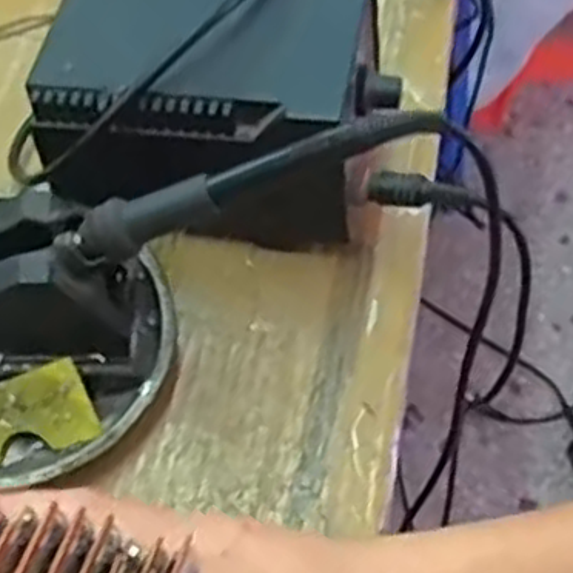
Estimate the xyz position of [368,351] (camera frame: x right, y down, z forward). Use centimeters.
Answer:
(3.7, 2.9, 44.0)

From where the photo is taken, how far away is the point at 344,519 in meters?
0.397

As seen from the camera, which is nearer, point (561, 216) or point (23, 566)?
point (23, 566)

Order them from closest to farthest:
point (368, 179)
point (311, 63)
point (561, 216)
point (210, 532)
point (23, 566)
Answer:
1. point (23, 566)
2. point (210, 532)
3. point (311, 63)
4. point (368, 179)
5. point (561, 216)

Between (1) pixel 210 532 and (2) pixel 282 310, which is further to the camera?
(2) pixel 282 310

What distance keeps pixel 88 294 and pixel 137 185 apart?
0.077 m

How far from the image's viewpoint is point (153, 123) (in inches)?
16.35

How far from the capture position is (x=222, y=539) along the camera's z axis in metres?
0.286

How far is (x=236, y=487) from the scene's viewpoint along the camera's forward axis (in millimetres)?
404

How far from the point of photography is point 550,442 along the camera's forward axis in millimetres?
1284

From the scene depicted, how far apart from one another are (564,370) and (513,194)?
1.017 feet

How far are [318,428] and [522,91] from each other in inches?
52.10

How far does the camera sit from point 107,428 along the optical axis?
1.343 ft

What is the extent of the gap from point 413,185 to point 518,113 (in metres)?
1.257

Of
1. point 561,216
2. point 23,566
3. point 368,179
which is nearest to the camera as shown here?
point 23,566

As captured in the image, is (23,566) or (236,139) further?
(236,139)

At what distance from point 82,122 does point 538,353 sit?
106.9 cm

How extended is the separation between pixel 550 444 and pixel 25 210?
102.3 centimetres

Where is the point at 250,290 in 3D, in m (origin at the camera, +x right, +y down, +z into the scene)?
(-0.017, 0.002, 0.459)

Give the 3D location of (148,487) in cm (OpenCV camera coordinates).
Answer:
(-5.7, 8.3, 40.5)

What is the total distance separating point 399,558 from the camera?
1.030 feet

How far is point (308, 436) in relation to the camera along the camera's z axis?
1.368 feet

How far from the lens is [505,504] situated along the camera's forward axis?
124.3 centimetres
